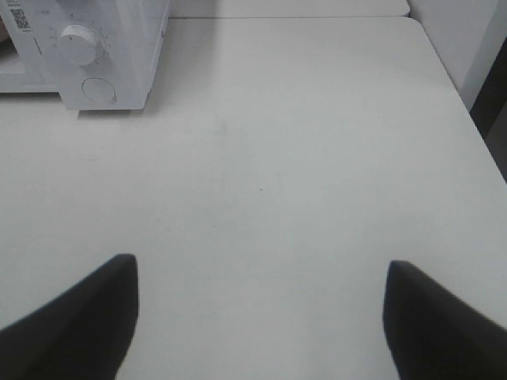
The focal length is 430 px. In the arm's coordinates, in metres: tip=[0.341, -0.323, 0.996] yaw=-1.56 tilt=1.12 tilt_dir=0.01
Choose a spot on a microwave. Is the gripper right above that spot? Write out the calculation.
Microwave: at (94, 37)
Spot straight below the gripper: below the image
Error right in the image ≈ -0.162 m
Error up in the image ≈ 0.336 m
Image right, in the arm's axes = (cos(yaw), sin(yaw)) = (cos(-1.56), sin(-1.56)) = (0.011, -1.000)
Image up, in the arm's axes = (-sin(yaw), cos(yaw)) = (1.000, 0.011)
Move = error right * image right + error up * image up = -0.162 * (0.011, -1.000) + 0.336 * (1.000, 0.011) = (0.334, 0.166) m
Target = tip + move = (0.341, -0.323) + (0.334, 0.166) = (0.675, -0.157) m
Distance to move = sqrt(0.334^2 + 0.166^2) = 0.373 m
Lined up (within 0.02 m)? 0.373 >= 0.02, so no
